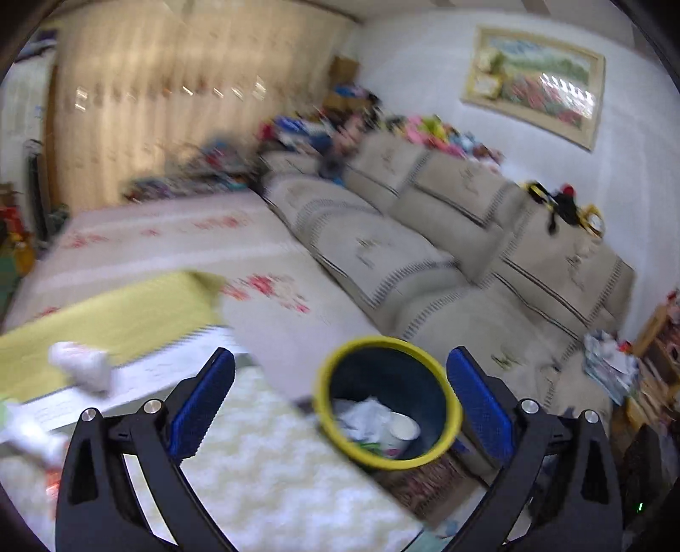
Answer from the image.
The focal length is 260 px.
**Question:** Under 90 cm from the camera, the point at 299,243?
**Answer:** No.

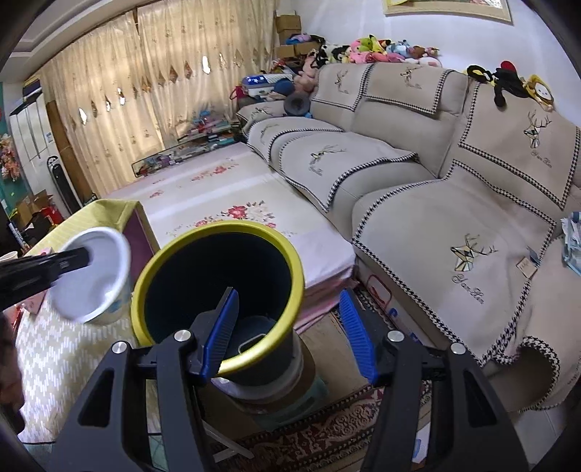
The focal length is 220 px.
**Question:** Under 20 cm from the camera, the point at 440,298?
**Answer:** No.

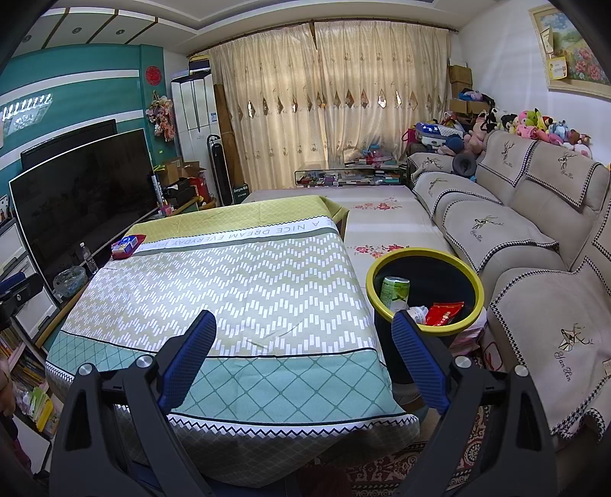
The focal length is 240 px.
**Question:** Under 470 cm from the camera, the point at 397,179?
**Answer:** Yes.

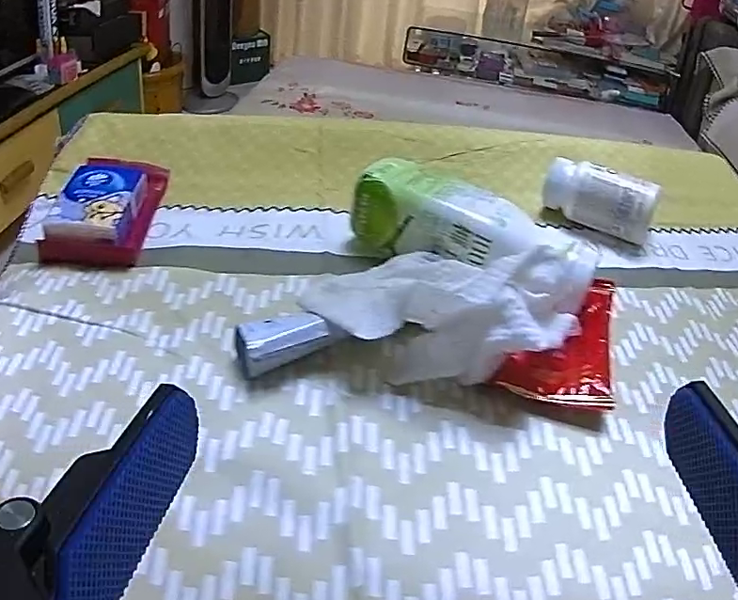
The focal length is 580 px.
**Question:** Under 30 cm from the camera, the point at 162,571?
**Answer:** Yes.

